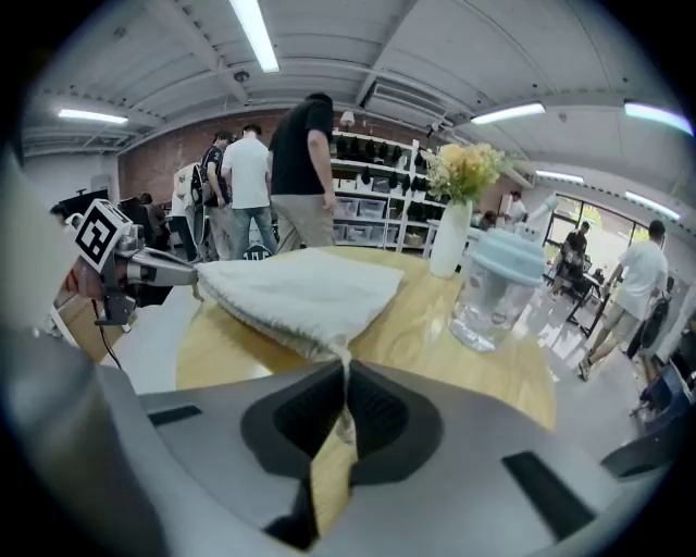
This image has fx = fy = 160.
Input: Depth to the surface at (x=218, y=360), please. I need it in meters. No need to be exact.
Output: 0.14 meters
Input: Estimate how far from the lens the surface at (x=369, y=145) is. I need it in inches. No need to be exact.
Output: 81 inches
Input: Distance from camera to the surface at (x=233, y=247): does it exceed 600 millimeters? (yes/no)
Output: yes
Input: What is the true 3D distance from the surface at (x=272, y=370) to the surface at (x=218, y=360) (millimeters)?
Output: 67 millimeters
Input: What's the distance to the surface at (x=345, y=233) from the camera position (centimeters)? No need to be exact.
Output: 273 centimeters
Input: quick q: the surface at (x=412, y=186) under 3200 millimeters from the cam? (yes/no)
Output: yes
